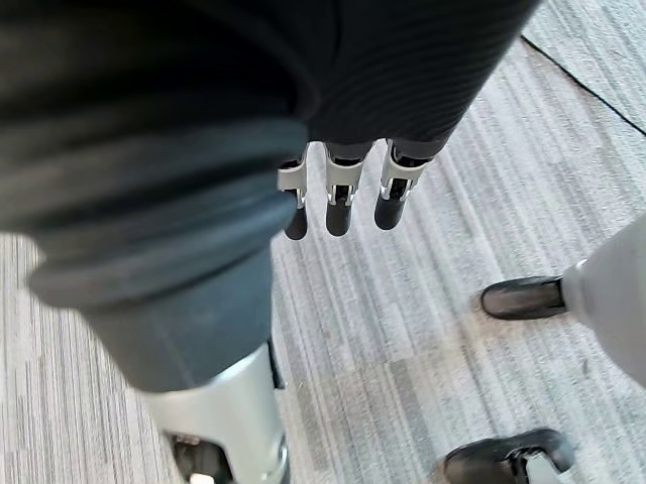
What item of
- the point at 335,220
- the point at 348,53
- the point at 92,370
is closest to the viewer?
the point at 348,53

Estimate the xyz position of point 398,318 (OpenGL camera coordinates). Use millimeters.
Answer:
(152, -117, -563)

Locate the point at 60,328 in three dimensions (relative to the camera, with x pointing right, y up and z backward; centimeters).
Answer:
(-70.4, -20.2, -83.8)

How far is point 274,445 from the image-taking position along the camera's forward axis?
0.086m

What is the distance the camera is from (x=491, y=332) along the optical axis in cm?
52.4

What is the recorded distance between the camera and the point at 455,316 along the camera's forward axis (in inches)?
21.31

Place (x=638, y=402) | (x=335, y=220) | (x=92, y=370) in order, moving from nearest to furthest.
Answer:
1. (x=335, y=220)
2. (x=638, y=402)
3. (x=92, y=370)

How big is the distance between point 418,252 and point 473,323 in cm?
15.3

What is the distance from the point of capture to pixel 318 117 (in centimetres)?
7.8

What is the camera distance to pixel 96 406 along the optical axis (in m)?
0.747

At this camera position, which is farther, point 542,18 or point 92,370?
point 92,370

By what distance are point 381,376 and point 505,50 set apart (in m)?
0.562

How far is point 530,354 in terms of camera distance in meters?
0.504

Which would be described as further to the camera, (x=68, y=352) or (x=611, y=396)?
(x=68, y=352)

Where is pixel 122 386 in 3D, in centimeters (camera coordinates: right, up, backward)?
(-45.8, -31.3, -72.5)

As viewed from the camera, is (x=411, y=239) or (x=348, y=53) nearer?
(x=348, y=53)

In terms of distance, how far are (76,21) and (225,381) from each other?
67 mm

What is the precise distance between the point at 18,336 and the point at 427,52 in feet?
4.173

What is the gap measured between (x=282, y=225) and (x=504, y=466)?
596 millimetres

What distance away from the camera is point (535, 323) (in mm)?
509

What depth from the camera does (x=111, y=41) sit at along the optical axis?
39 millimetres

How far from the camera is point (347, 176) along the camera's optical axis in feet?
0.485

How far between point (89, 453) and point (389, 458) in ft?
2.357
